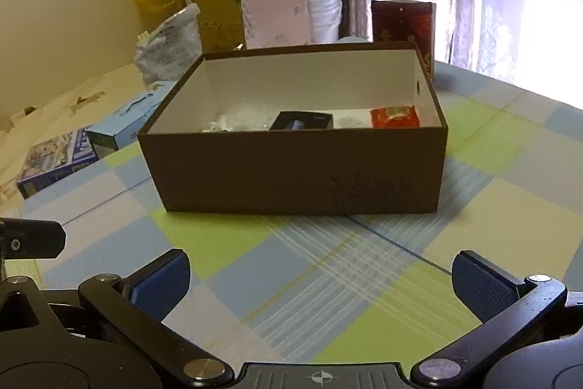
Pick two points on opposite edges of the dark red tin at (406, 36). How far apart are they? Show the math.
True size ~ 10.0 cm
Edge pixels: (372, 35), (433, 38)
Size in pixels = sqrt((433 - 372)**2 + (38 - 35)**2) = 61 px
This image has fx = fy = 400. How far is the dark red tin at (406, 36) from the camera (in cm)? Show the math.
Depth = focal length * true size / size in pixels = 400 * 10.0 / 61 = 65.6 cm
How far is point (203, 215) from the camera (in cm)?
47.4
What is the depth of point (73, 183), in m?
0.538
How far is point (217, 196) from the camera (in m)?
0.459
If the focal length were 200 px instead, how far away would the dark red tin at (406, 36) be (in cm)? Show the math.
Depth = focal length * true size / size in pixels = 200 * 10.0 / 61 = 32.8 cm
